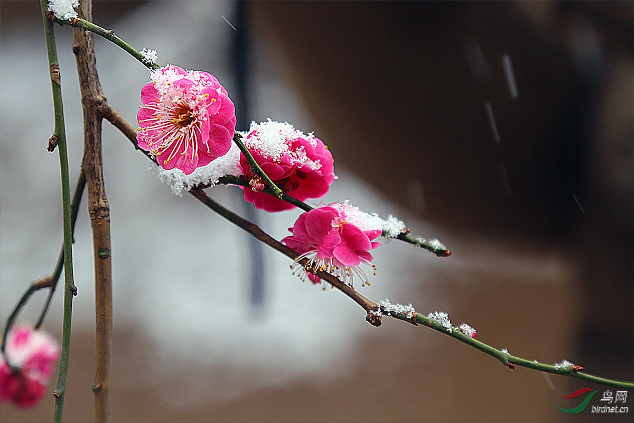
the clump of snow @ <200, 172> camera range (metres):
0.141
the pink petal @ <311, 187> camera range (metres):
0.154
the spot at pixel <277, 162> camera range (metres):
0.141
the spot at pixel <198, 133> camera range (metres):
0.130
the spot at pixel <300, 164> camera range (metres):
0.146
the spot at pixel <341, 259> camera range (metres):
0.140
